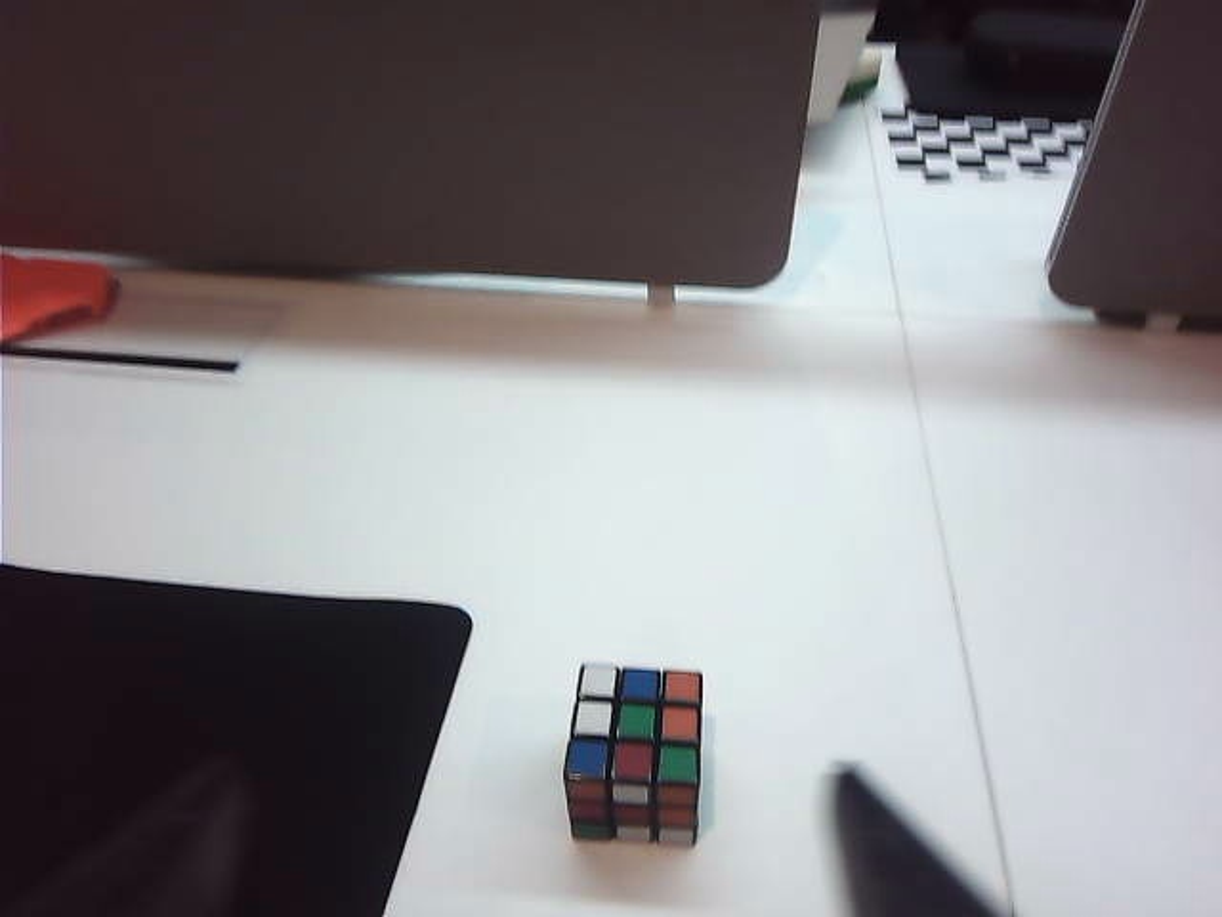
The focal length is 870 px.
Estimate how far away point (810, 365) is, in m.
0.68
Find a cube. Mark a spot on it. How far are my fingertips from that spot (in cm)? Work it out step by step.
Where the fingertips would meet: at (540, 794), depth: about 9.6 cm
Cube: at (634, 726), depth: about 38.2 cm
Forward = object depth - fingertip depth = 38.2 - 9.6 = 28.6 cm
Right of the fingertips: about 1.5 cm
Down from the fingertips: about 8.2 cm
Total distance = sqrt(forward^2 + right^2 + down^2) = sqrt(28.6^2 + 1.5^2 + 8.2^2) = 29.8 cm
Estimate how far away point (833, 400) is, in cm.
65.0
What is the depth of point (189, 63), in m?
0.64
